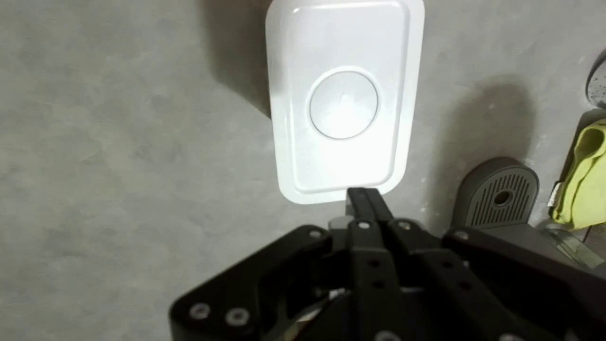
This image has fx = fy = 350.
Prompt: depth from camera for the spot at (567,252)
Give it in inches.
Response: It's roughly 21.0in from the lens.

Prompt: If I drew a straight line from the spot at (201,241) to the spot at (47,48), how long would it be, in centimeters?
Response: Somewhere around 29.0cm.

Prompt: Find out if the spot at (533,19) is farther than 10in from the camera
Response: yes

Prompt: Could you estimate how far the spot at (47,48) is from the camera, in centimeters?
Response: Maybe 34.6cm.

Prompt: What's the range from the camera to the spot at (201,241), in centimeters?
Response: Approximately 49.5cm.

